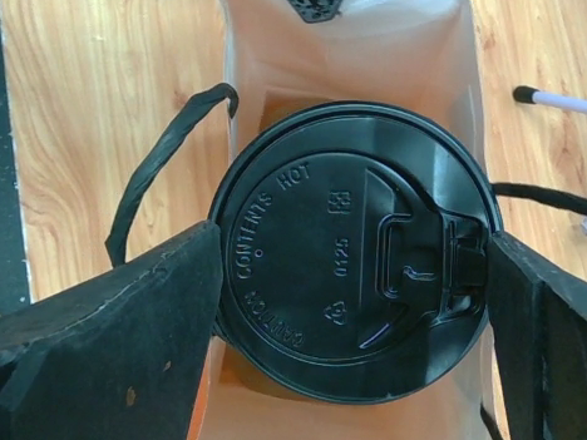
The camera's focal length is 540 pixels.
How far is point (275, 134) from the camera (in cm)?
15.0
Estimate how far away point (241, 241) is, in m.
0.147
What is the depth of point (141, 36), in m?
0.421
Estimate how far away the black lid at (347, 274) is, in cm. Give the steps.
True size ≈ 8.3 cm
Endpoints: (329, 401), (372, 104)
Size in the image = √((372 − 329)² + (401 − 104)²) = 300 px
Depth = focal length × true size / size in the image = 540 × 8.3 / 300 = 14.9 cm
